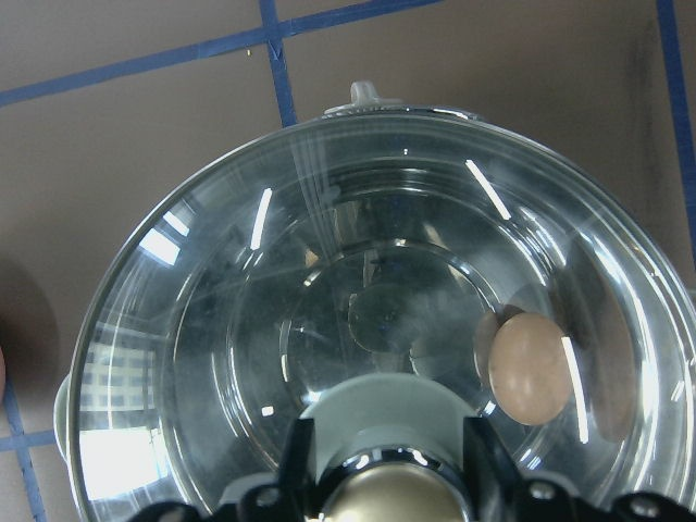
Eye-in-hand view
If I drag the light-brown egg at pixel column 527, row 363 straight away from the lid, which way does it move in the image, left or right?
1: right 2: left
1
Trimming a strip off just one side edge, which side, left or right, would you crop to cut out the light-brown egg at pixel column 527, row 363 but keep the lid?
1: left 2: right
2
